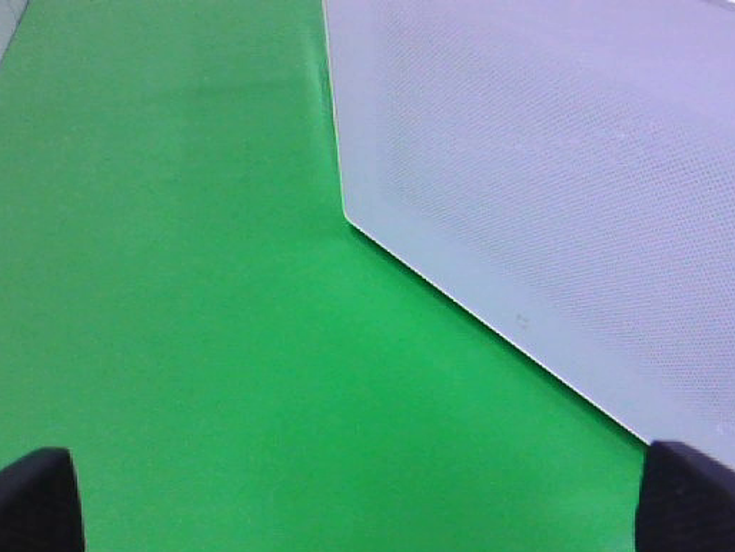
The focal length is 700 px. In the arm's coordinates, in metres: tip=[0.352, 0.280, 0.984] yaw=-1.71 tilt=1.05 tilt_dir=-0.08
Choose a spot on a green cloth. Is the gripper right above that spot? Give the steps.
Green cloth: pixel (193, 356)
Going straight down, the gripper lands: below the image
Offset right in the image ≈ -0.135 m
Offset up in the image ≈ 0.231 m
Image right, in the arm's axes = (cos(yaw), sin(yaw)) = (cos(-1.71), sin(-1.71)) = (-0.139, -0.990)
Image up, in the arm's axes = (-sin(yaw), cos(yaw)) = (0.990, -0.139)
Move = offset right × image right + offset up × image up = -0.135 × (-0.139, -0.990) + 0.231 × (0.990, -0.139) = (0.247, 0.102) m
New position = tip + move = (0.352, 0.280) + (0.247, 0.102) = (0.599, 0.382) m
Distance to move = √(0.247² + 0.102²) = 0.267 m
Lined up (within 0.02 m)? 0.267 ≥ 0.02, so no
